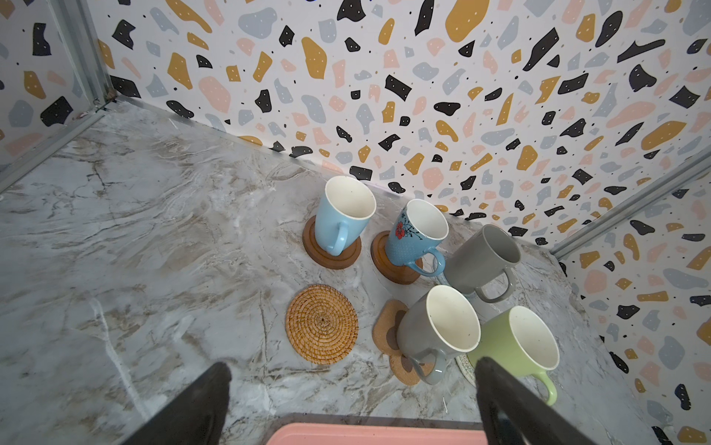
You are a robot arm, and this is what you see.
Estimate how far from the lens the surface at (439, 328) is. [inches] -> About 14.0 inches.
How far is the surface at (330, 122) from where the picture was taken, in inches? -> About 20.5 inches.
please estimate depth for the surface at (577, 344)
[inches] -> About 21.5 inches.
